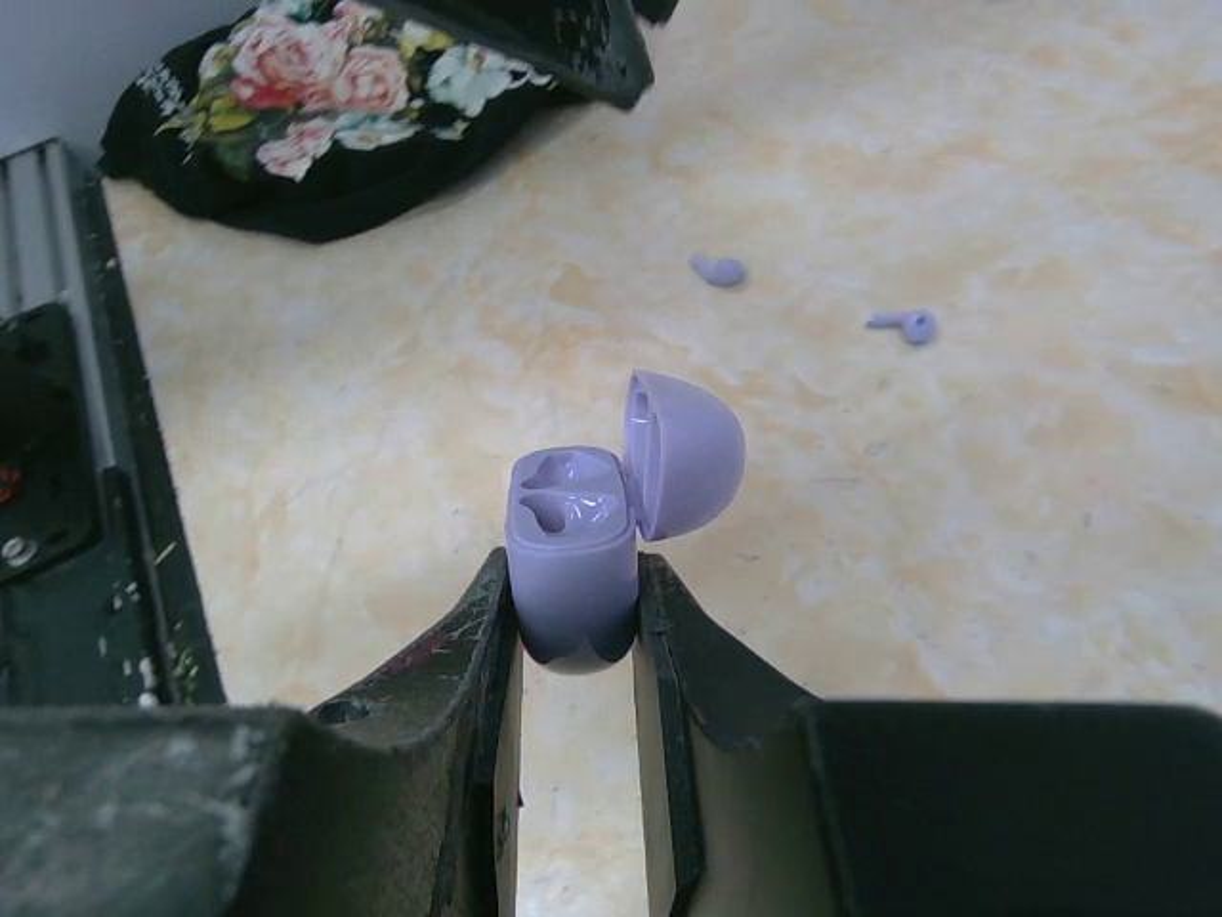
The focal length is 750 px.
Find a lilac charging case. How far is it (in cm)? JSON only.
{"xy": [579, 501], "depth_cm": 11.9}
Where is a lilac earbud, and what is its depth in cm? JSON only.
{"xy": [919, 325], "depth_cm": 37.1}
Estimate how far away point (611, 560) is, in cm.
11.1
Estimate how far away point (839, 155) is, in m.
0.45
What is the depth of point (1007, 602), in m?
0.30
